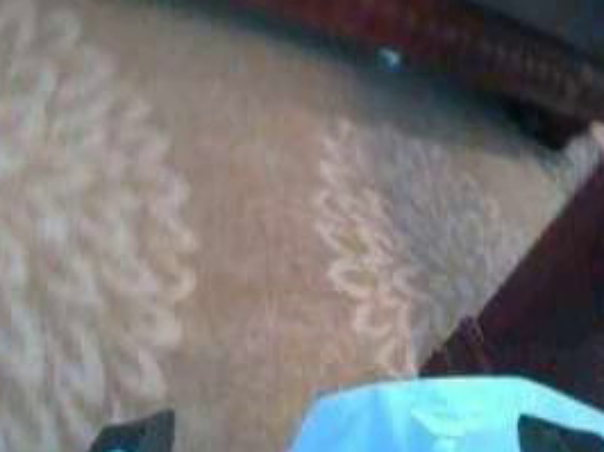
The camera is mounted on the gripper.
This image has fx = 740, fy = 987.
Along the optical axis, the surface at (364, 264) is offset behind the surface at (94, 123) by 13.3 cm.
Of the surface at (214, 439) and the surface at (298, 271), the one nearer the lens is the surface at (214, 439).
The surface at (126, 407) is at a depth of 55.5 cm.
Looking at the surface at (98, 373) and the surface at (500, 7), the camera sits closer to the surface at (98, 373).
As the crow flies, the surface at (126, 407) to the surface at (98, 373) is 2.8 cm.
